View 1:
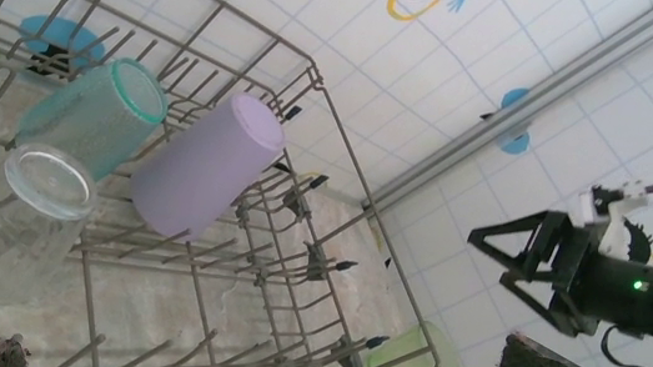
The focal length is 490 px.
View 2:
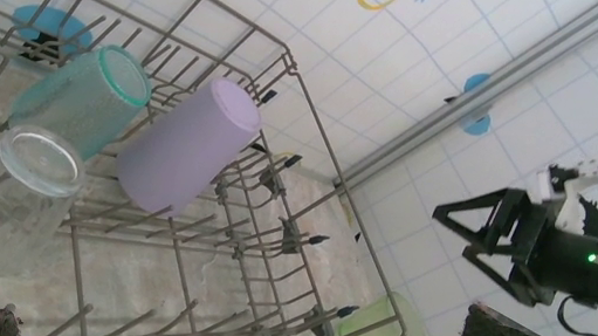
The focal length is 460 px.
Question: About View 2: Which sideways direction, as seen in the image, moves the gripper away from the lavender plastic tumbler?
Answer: right

